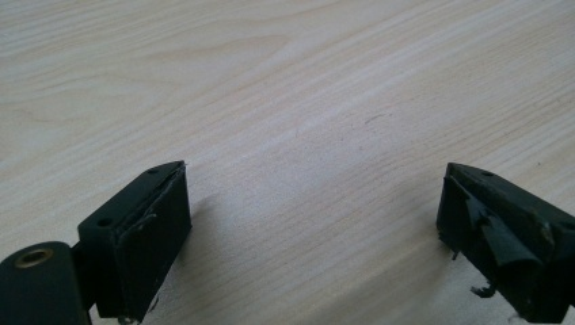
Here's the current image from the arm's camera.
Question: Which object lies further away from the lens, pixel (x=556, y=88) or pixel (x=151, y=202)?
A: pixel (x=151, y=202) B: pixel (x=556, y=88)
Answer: B

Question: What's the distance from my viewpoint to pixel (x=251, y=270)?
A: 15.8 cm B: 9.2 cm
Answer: B

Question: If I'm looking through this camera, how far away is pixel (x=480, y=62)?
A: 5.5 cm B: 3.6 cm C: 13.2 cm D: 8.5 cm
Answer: C

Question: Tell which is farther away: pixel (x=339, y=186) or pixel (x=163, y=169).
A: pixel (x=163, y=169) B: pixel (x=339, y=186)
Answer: B

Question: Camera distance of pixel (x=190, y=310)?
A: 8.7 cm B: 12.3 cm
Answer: A

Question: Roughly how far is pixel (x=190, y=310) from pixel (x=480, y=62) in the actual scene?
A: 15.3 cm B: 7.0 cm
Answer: A

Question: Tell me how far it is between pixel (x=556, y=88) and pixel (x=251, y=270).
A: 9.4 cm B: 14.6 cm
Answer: B

